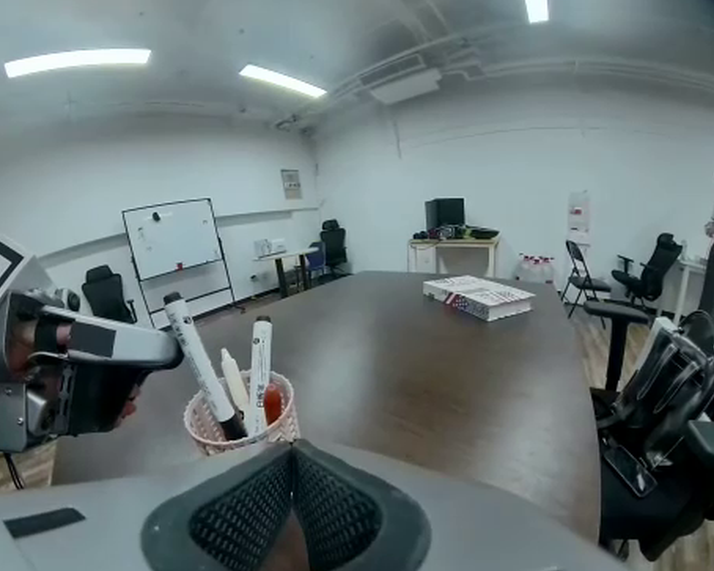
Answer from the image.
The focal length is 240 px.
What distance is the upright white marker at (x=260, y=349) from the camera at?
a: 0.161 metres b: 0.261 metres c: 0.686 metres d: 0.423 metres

a

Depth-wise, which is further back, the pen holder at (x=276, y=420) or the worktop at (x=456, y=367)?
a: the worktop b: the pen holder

a

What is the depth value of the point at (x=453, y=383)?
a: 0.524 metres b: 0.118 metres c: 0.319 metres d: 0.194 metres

c

